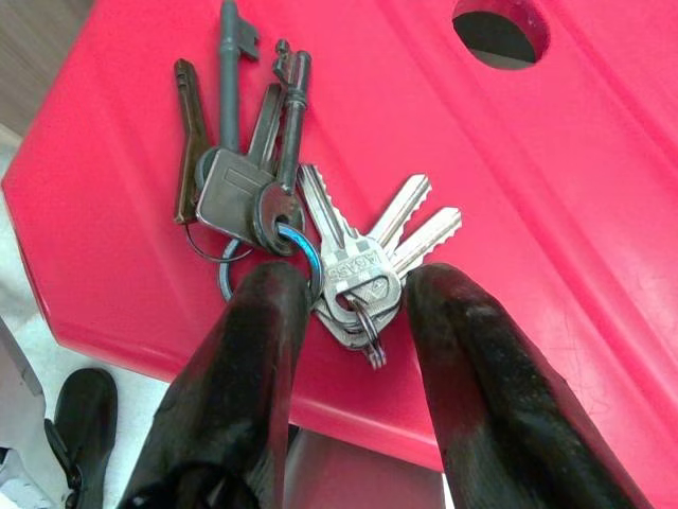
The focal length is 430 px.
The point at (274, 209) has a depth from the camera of 11.2 cm.
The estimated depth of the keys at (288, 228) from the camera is 11.4 cm.
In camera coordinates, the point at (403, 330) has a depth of 11.0 cm.
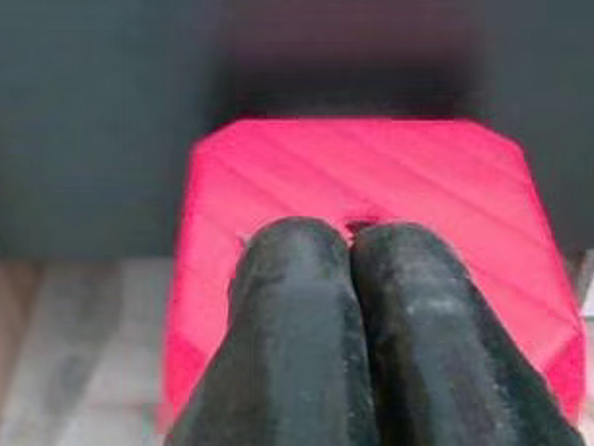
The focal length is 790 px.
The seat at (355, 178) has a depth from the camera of 58.3 cm.
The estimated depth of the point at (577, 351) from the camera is 48.4 cm.
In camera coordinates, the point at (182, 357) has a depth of 47.3 cm.
